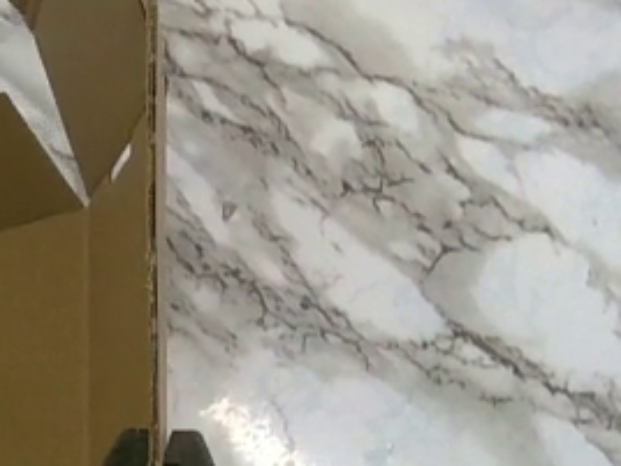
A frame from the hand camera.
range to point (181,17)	321mm
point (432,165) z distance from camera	335mm
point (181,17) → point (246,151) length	52mm
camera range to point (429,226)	331mm
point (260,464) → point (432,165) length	122mm
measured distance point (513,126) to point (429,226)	50mm
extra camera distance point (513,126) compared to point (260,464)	47mm
